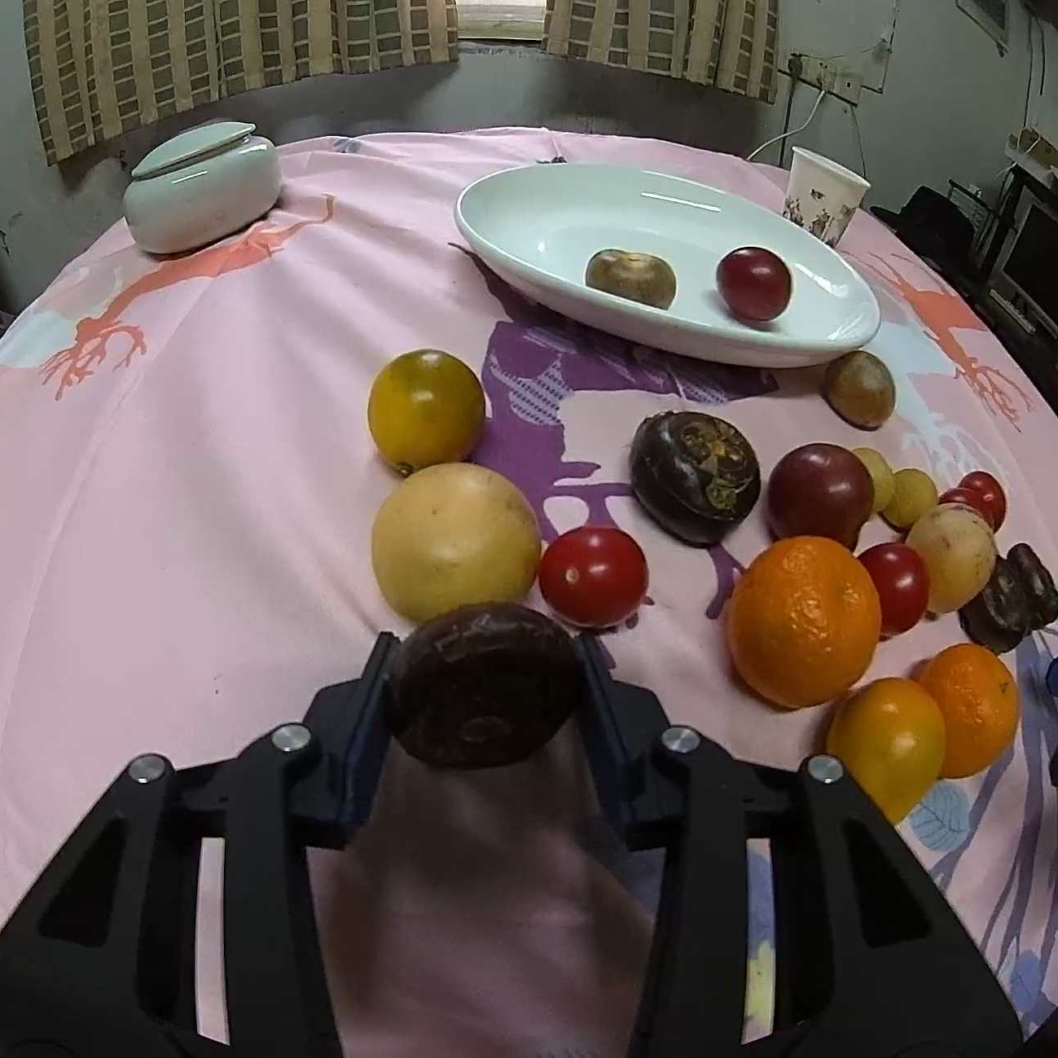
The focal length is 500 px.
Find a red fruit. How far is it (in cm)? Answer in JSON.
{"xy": [897, 570], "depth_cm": 11.6}
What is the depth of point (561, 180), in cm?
29.8
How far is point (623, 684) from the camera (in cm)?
9.5
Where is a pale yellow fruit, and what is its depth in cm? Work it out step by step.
Location: (454, 537)
Edges: (371, 557), (536, 520)
Apparent size = sqrt((536 - 371)^2 + (557 - 520)^2) = 169 px
Physical size: about 4.4 cm
Depth = focal length * physical size / apparent size = 500 * 4.4 / 169 = 13.0 cm
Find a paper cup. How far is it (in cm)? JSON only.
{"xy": [825, 195], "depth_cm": 26.0}
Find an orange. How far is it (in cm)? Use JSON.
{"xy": [802, 611], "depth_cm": 10.1}
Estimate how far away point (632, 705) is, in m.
0.088
